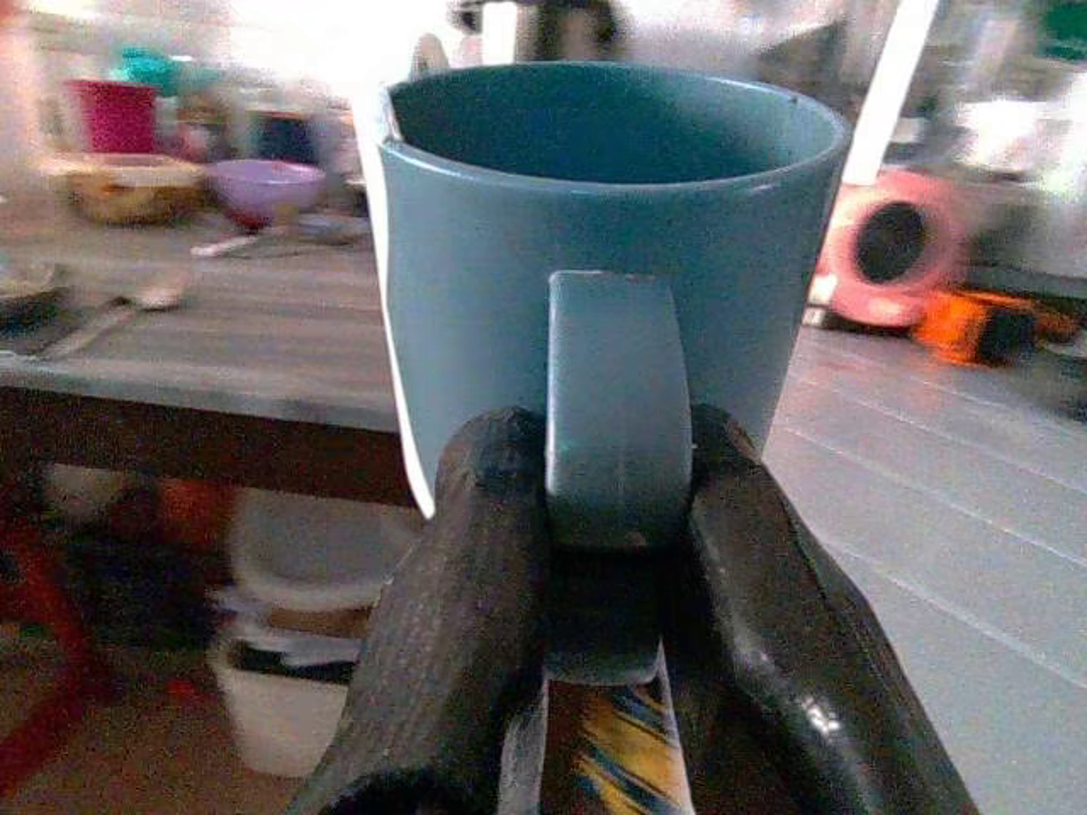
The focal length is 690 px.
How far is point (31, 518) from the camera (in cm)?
83.7
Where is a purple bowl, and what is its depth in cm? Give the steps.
Pixel: (259, 191)
Endpoints: (218, 194), (321, 194)
Size in pixels = 321 - 218 = 103 px
Actual size: about 12.5 cm
Distance from the camera = focal length * actual size / size in pixels = 690 * 12.5 / 103 = 83.7 cm
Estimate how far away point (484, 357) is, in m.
0.097
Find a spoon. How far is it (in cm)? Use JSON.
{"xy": [163, 292], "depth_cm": 55.0}
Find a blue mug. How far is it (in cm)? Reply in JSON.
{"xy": [598, 230], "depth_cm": 8.2}
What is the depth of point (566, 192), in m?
0.081
